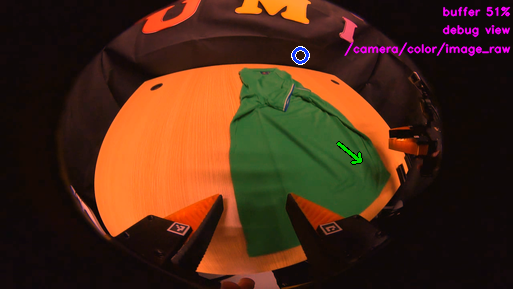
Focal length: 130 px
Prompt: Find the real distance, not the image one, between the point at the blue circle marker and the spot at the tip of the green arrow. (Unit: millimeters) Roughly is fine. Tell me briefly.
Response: Roughly 606 mm.

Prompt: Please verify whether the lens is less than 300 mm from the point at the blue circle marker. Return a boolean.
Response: false

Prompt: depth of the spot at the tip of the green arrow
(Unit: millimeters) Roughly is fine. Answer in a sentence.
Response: I'd estimate 210 mm.

